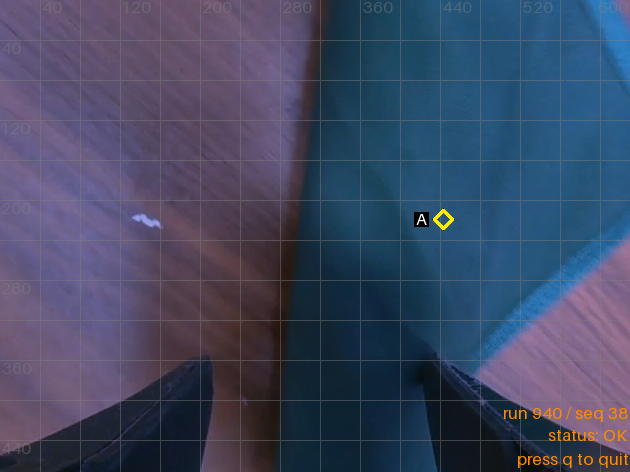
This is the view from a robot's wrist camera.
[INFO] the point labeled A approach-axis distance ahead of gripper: 4 centimetres
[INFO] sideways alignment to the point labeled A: right: 4 centimetres
